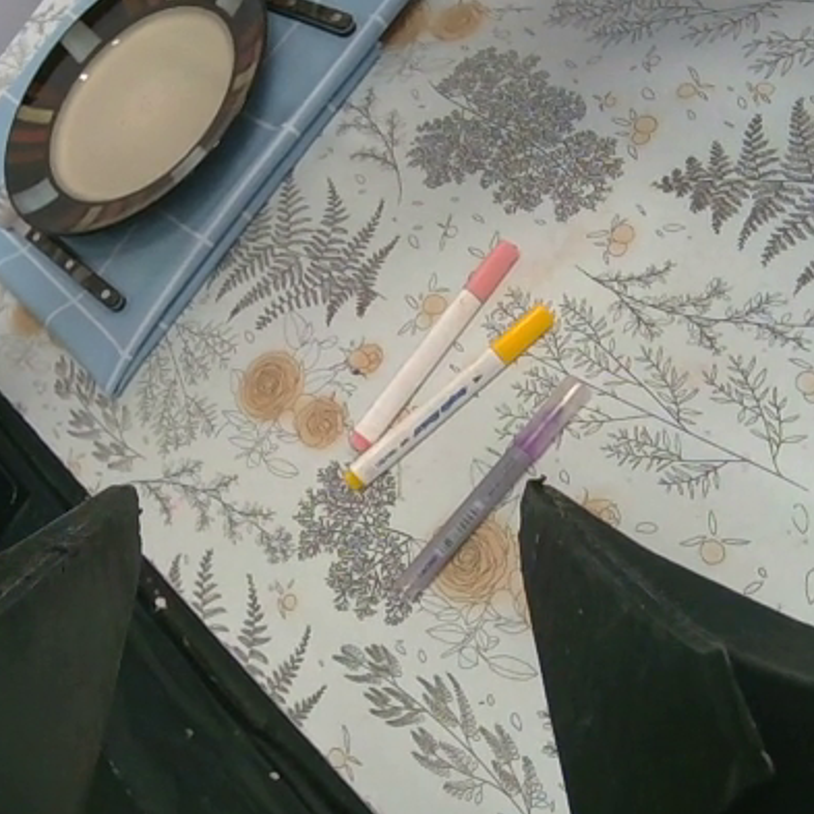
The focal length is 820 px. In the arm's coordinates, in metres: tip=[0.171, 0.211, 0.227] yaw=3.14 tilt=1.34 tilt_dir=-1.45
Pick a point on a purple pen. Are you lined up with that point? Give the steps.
Purple pen: at (570, 398)
Going straight down, the gripper lands at: (584, 649)
Gap right in the image ≈ 0.009 m
Gap up in the image ≈ 0.102 m
Image right, in the arm's axes = (cos(yaw), sin(yaw)) = (cos(3.14), sin(3.14)) = (-1.000, 0.002)
Image up, in the arm's axes = (-sin(yaw), cos(yaw)) = (-0.002, -1.000)
Move = gap right * image right + gap up * image up = 0.009 * (-1.000, 0.002) + 0.102 * (-0.002, -1.000) = (-0.009, -0.102) m
New position = tip + move = (0.171, 0.211) + (-0.009, -0.102) = (0.162, 0.109) m
Distance to move = sqrt((-0.009)^2 + (-0.102)^2) = 0.102 m
Lined up (within 0.02 m)? 0.102 >= 0.02, so no
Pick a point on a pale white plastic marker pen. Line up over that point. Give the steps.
Pale white plastic marker pen: at (500, 259)
Going straight down, the gripper lands at: (584, 649)
Gap right in the image ≈ -0.015 m
Gap up in the image ≈ 0.179 m
Image right, in the arm's axes = (cos(yaw), sin(yaw)) = (cos(3.14), sin(3.14)) = (-1.000, 0.002)
Image up, in the arm's axes = (-sin(yaw), cos(yaw)) = (-0.002, -1.000)
Move = gap right * image right + gap up * image up = -0.015 * (-1.000, 0.002) + 0.179 * (-0.002, -1.000) = (0.015, -0.179) m
New position = tip + move = (0.171, 0.211) + (0.015, -0.179) = (0.186, 0.032) m
Distance to move = sqrt(0.015^2 + (-0.179)^2) = 0.180 m
Already lined up (within 0.02 m)? 0.180 >= 0.02, so no
